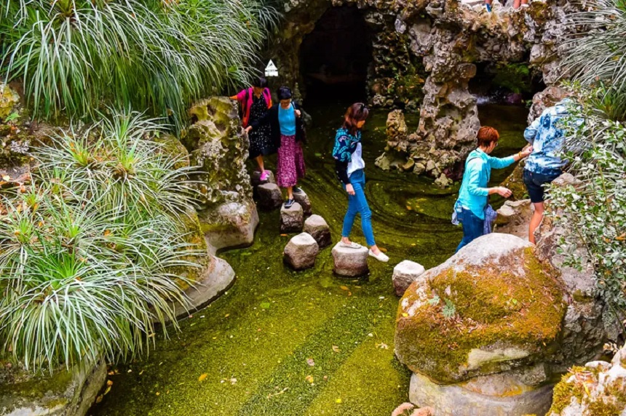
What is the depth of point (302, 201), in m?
5.84
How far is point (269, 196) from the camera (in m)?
6.02
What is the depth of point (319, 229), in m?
5.24
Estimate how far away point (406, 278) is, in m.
4.41
